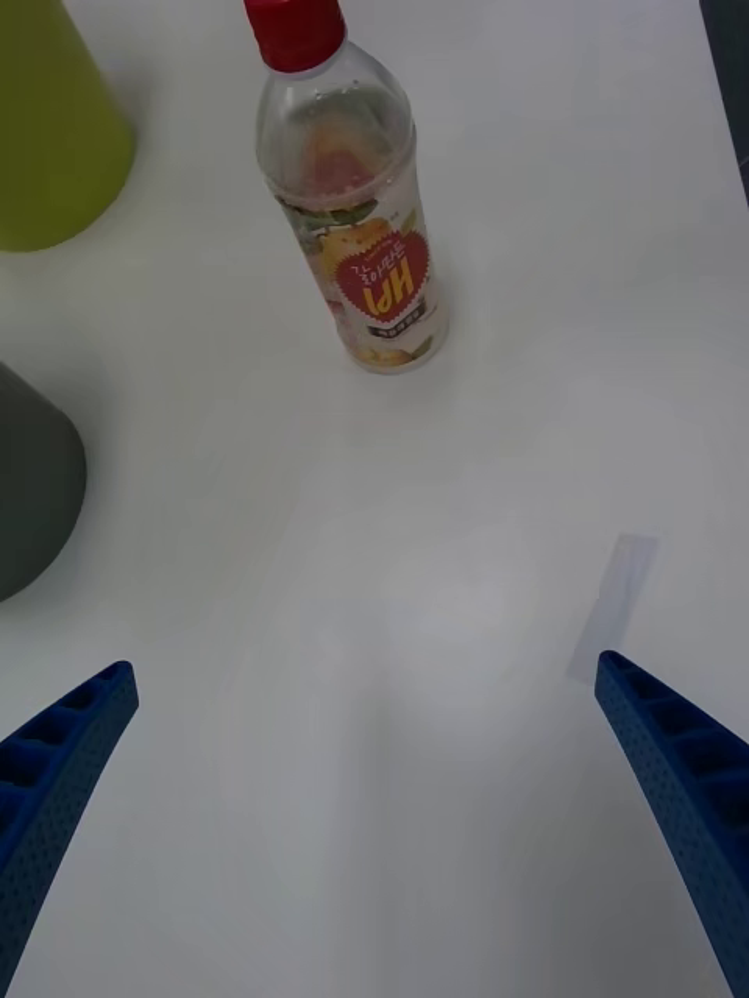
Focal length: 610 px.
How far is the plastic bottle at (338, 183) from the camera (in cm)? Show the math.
Physical span ≈ 6.2 cm
Edges: (272, 194), (415, 171)
Span in the image = sqrt((415 - 272)^2 + (194 - 171)^2) = 145 px
Depth = focal length * physical span / span in the image = 610 * 6.2 / 145 = 26.1 cm
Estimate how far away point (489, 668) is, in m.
0.325
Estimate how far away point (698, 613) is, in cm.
31.0
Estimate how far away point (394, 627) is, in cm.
34.1
